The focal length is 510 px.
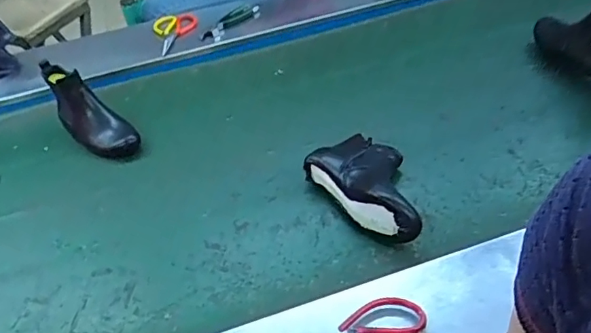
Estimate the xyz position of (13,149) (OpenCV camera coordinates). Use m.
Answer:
(-0.592, -0.035, 1.079)

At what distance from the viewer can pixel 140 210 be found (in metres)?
0.887

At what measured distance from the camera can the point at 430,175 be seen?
861mm

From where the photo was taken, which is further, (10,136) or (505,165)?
(10,136)

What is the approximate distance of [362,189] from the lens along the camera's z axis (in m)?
0.787

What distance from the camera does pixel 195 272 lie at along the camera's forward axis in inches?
30.81

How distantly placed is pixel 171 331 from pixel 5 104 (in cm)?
74.6

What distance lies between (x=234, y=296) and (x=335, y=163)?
0.265 metres

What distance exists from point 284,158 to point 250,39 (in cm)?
42.9

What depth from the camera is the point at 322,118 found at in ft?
4.605

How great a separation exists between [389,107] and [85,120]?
73.7 centimetres

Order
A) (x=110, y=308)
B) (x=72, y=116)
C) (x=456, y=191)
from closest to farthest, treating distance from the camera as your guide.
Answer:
1. (x=110, y=308)
2. (x=456, y=191)
3. (x=72, y=116)

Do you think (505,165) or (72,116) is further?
(72,116)

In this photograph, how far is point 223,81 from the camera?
130.0 centimetres

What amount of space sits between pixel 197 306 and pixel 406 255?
310 mm

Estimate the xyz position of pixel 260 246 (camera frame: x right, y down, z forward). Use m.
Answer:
(-0.056, 0.127, 0.816)

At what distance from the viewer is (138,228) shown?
853mm

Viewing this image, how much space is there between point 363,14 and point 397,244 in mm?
714

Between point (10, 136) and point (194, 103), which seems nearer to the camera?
point (10, 136)

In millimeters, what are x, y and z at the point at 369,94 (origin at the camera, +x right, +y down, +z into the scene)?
(195, -190, 1348)

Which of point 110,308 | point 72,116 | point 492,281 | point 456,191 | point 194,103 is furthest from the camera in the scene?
point 194,103

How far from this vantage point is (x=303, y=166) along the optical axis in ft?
2.860

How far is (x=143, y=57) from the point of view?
1.318 meters
